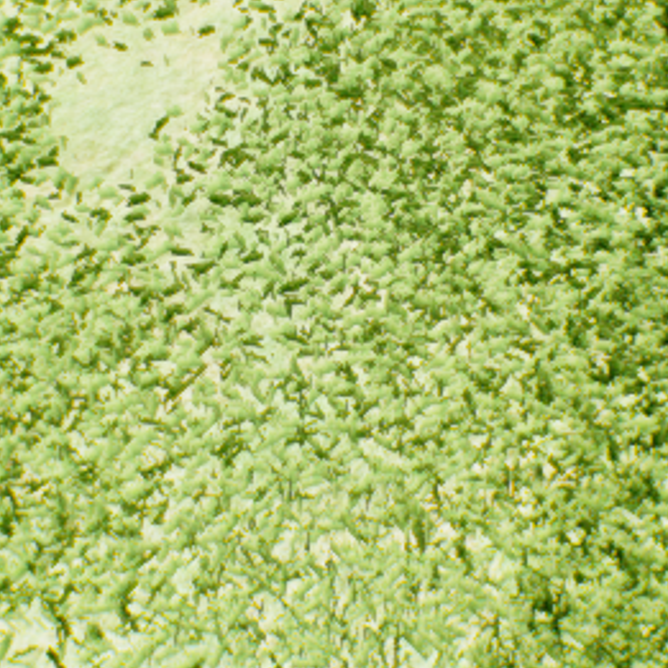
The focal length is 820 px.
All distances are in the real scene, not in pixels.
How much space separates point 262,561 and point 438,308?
4.15ft

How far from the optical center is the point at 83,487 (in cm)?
321

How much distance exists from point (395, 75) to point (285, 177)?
954mm

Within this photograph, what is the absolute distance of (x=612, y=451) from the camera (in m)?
3.17

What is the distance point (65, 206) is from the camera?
412 centimetres

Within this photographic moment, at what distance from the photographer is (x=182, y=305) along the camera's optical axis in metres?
3.59

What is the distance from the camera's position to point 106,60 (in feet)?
15.7

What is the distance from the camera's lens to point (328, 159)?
403cm

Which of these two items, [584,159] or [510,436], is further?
[584,159]

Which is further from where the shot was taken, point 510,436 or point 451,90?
point 451,90

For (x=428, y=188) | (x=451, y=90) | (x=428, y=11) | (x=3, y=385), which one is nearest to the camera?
(x=3, y=385)

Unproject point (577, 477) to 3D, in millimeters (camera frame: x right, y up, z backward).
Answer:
(877, -494, -3133)

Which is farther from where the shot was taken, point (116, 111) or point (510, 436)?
point (116, 111)

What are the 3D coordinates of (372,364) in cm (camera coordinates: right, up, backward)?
(15, -10, -340)

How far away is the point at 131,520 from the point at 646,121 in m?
3.07

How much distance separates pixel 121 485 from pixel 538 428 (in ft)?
5.26

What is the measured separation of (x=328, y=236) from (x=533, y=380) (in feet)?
3.64

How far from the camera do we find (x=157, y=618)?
118 inches

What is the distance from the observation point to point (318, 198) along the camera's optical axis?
13.0ft

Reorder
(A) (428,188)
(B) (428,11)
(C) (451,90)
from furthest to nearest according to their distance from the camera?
(B) (428,11) > (C) (451,90) > (A) (428,188)

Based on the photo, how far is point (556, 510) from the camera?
9.95 feet

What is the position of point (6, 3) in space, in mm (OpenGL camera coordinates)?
(-2276, 2296, -5311)

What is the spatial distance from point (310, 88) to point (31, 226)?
1.68m
